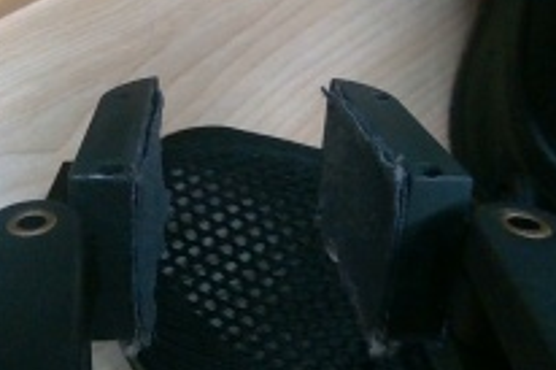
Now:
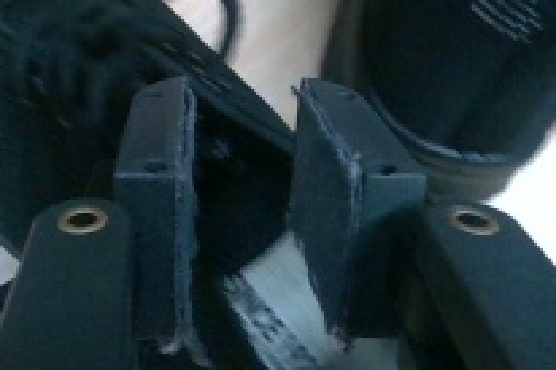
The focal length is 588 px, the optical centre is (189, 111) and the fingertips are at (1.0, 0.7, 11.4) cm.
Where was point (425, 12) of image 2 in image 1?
out of view
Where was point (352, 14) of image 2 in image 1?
[502, 41]
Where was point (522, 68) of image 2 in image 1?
out of view
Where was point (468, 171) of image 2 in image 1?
out of view
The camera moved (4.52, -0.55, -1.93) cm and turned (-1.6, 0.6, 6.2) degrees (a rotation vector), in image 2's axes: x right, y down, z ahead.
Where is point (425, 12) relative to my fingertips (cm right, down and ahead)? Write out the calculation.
Match in image 1: out of view, so can't triangulate
Depth: about 19.2 cm
Right of the camera = (x - centre x) * depth / focal length = (425 - 189) * 19.2 / 588 = 7.7 cm
Down from the camera = (y - centre y) * depth / focal length = (12 - 111) * 19.2 / 588 = -3.2 cm
From the fingertips = (right, down, depth) - fingertips = (7.7, -3.2, 19.2) - (1.0, 0.7, 11.4) = (6.7, -3.9, 7.8) cm
Between the fingers? no
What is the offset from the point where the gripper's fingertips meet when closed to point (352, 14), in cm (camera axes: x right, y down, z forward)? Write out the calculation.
Match in image 1: (502, 41)
Lens distortion: small
Corrected for the turn = (502, 41) rotated by (1.6, -0.6, -6.2) degrees = (485, -8)
Parallax in x = 485 - 352 = 133 px
Pixels from centre = 485 - 189 = 296 px
Depth = (focal length * move right - pixels from centre * move ahead) / parallax = (588 * 4.52 - 296 * (-1.93)) / 133 = (2657.76 - (-571.28)) / 133 = 3229.04 / 133 = 24.3 cm
Right of the camera = (x - centre x) * depth / focal length = (352 - 189) * 24.3 / 588 = 6.7 cm
Down from the camera = (y - centre y) * depth / focal length = (14 - 111) * 24.3 / 588 = -4.0 cm
From the fingertips = (right, down, depth) - fingertips = (6.7, -4.0, 24.3) - (1.0, 0.7, 11.4) = (5.7, -4.7, 12.9) cm
Between the fingers? no
